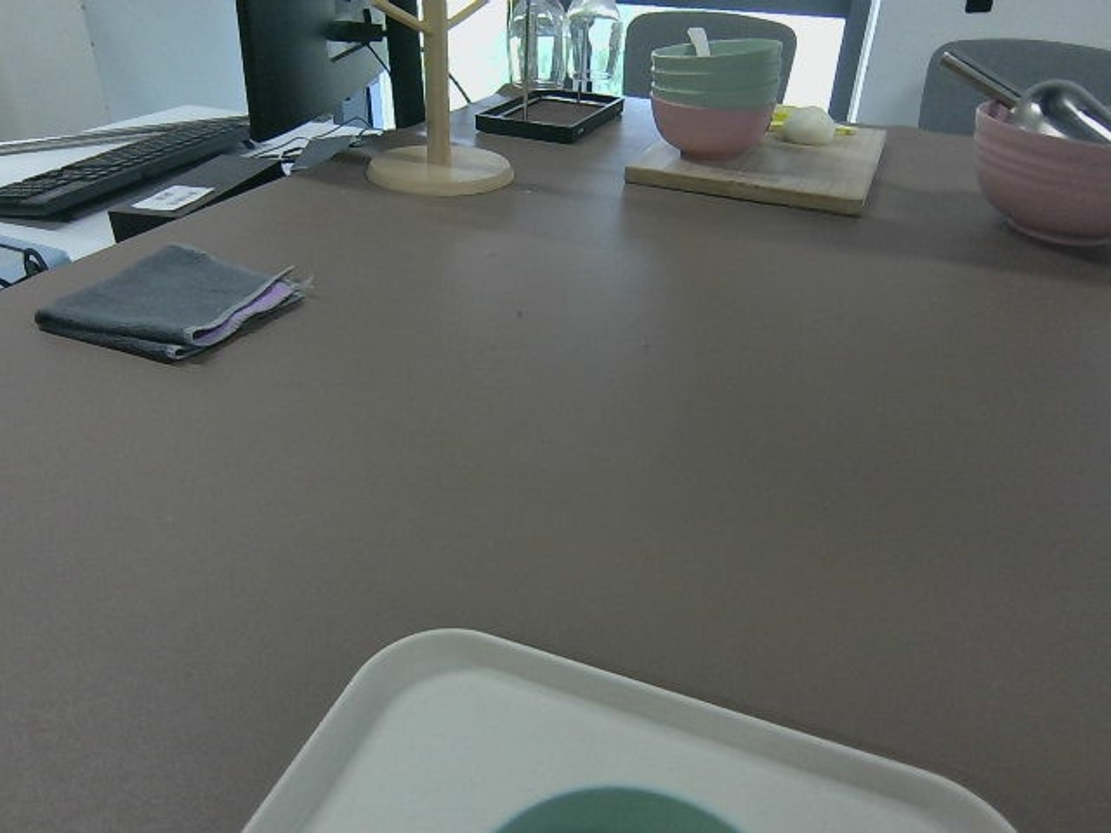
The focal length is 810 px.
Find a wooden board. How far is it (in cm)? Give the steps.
Pixel: (827, 177)
Opposite edges: (625, 171), (874, 171)
Size in the image = 874 - 625 = 249 px
Actual size ≈ 26.1 cm
Distance from the camera = focal length * actual size / size in the image = 810 * 26.1 / 249 = 84.9 cm
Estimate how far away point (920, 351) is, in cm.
53.5
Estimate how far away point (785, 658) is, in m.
0.31
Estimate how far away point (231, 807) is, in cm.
25.2
